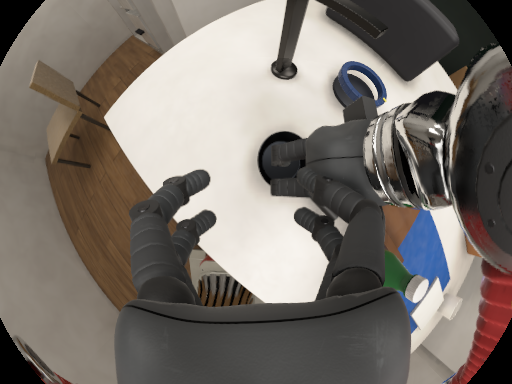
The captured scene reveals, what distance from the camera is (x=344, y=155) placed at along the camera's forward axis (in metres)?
0.09

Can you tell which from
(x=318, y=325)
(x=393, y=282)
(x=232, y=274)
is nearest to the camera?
(x=318, y=325)

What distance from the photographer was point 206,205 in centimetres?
30.9

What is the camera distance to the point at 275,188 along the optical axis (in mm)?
177

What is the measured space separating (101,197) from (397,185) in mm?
1783

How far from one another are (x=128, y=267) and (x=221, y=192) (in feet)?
4.73

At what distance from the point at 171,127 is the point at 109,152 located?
1397mm

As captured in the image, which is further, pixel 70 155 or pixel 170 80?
pixel 70 155

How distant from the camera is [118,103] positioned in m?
0.31

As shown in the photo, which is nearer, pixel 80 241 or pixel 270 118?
pixel 270 118

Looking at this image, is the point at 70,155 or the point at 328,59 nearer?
the point at 328,59

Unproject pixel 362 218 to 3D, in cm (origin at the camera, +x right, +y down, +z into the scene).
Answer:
(4.6, 1.1, 6.4)

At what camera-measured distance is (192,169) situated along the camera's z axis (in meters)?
0.31

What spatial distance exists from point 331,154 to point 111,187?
1.63m

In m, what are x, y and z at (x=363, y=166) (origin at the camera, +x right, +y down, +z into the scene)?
(0.063, -0.015, 0.086)

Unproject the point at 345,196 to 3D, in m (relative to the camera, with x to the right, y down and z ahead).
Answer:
(0.049, 0.002, 0.085)

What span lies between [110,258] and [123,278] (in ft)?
0.72

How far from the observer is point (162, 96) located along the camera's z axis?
31.3cm

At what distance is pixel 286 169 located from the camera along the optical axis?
0.30 metres

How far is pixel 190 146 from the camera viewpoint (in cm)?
31.1

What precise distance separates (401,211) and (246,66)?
19.05 inches

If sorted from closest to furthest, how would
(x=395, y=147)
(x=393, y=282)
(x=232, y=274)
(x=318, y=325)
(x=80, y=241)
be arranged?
(x=318, y=325) < (x=395, y=147) < (x=393, y=282) < (x=232, y=274) < (x=80, y=241)

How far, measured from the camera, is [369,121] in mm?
88
